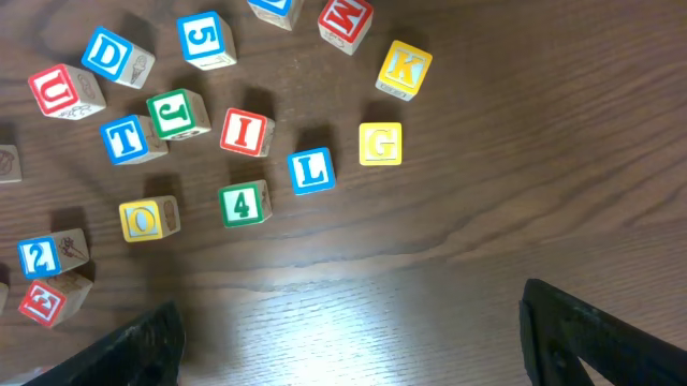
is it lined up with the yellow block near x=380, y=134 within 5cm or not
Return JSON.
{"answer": true}

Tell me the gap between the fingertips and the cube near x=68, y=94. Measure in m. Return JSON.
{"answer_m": 0.276}

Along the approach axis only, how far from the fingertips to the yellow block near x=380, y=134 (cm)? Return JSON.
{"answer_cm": 17.4}

